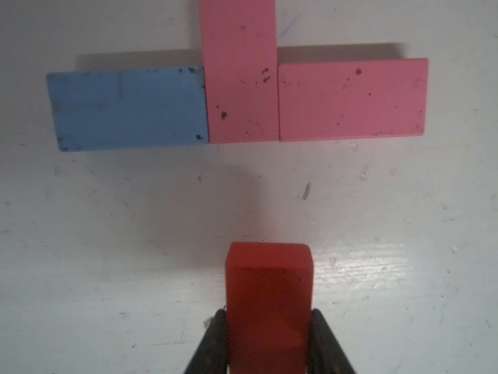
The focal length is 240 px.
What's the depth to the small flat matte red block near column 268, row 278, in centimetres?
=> Approx. 7.8 centimetres
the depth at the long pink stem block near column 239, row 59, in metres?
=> Approx. 0.092 metres
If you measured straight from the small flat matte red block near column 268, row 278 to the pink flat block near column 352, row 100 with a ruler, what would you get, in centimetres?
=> Approx. 7.1 centimetres
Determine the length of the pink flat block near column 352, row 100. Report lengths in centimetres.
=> Approx. 5.9 centimetres
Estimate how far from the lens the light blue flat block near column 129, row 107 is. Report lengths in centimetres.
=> Approx. 9.4 centimetres
